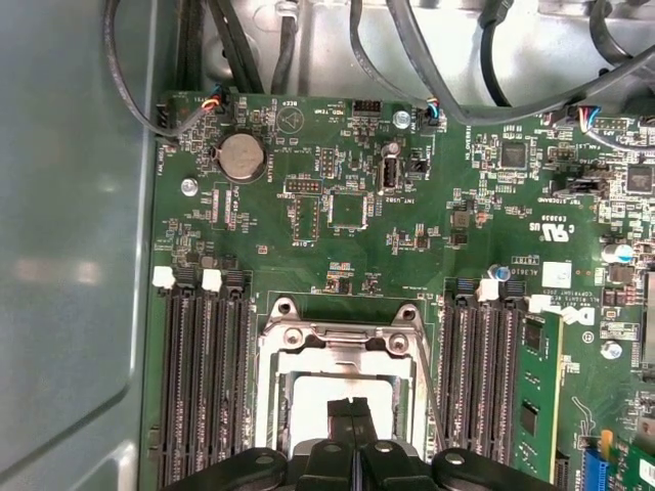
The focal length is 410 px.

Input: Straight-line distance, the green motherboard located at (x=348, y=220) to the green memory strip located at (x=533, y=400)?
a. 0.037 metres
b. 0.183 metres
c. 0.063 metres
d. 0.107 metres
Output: d
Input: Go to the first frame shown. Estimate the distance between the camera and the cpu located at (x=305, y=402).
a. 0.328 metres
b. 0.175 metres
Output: b
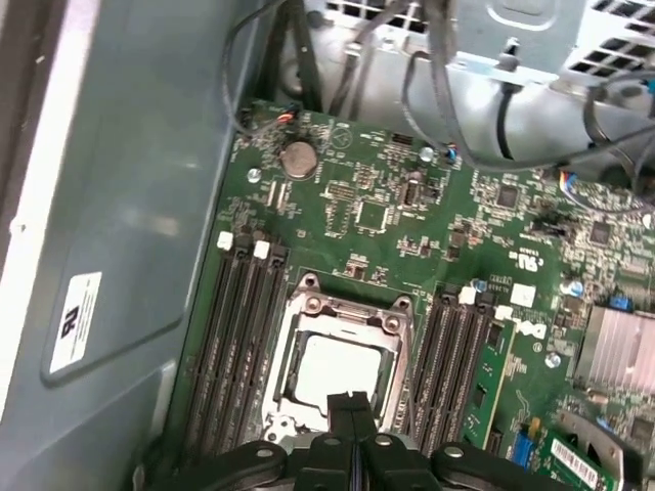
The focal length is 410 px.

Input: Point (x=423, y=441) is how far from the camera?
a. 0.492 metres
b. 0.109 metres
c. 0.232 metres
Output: c
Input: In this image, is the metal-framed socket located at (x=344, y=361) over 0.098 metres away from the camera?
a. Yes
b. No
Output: a
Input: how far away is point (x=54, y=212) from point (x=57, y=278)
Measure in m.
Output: 0.016 metres
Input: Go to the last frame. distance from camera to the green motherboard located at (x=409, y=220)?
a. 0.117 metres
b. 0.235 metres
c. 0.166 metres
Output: b
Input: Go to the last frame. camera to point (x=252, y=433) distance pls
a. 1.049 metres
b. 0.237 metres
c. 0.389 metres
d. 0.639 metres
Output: b
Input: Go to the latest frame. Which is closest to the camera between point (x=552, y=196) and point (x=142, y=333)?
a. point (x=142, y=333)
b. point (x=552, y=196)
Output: a
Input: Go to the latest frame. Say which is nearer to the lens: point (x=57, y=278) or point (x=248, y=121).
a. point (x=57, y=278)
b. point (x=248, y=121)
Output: a
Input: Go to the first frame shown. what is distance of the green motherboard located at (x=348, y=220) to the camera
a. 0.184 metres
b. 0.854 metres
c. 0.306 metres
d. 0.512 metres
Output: a
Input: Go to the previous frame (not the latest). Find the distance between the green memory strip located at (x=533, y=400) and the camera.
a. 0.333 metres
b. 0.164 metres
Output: b
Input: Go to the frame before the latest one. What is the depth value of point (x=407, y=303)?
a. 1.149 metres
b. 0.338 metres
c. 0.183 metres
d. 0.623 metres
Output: c
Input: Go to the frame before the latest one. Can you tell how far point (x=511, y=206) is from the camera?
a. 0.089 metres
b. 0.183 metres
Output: b
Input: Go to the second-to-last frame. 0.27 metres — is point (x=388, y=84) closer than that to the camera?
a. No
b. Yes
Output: b
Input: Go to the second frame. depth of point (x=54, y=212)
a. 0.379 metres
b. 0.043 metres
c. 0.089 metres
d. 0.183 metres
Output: c
